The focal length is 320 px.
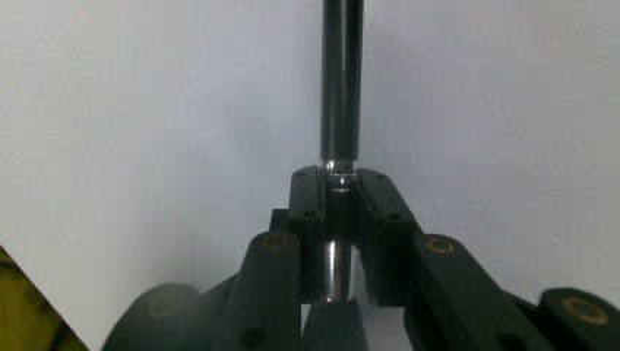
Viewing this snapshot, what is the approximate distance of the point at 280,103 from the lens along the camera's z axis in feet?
0.461

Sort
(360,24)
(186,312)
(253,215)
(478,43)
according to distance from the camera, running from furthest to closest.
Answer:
(253,215), (478,43), (360,24), (186,312)

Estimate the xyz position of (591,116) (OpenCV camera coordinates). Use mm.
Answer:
(103, -21, 115)

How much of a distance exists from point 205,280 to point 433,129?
12.3 centimetres

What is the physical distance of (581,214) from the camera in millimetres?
116

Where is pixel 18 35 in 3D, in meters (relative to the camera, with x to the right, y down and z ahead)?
(-0.157, -0.075, 0.170)

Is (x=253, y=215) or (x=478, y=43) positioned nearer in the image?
(x=478, y=43)

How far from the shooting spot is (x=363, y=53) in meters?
0.132

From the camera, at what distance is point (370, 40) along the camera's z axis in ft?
0.431

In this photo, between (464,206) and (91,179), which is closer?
(464,206)

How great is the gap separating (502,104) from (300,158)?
0.271 ft

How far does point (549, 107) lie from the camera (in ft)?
0.387

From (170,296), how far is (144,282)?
11.9 centimetres

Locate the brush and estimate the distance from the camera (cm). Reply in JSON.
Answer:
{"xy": [341, 81], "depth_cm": 7.8}

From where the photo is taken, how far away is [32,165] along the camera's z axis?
0.561 feet

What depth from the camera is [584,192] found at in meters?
0.116

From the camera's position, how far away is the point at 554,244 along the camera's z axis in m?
0.119

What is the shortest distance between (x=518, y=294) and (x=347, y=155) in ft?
0.311
